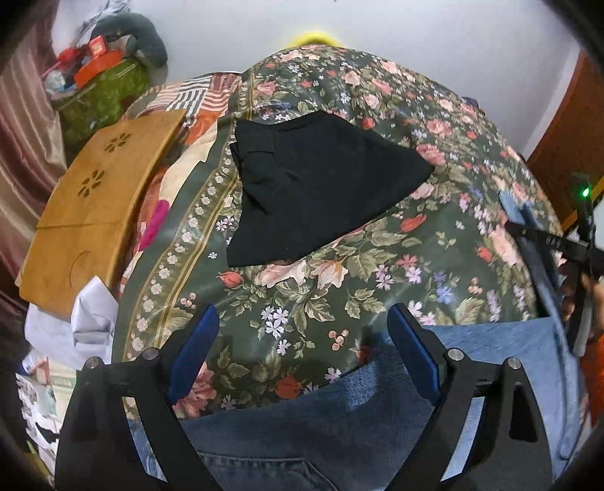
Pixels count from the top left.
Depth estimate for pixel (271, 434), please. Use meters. 0.098 m.
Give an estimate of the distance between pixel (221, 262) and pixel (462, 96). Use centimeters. 180.0 cm.
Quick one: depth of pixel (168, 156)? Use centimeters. 41.0 cm.
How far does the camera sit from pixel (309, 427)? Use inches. 3.9 in.
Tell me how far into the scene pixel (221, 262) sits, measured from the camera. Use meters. 0.220 m.
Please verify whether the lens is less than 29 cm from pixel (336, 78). No.
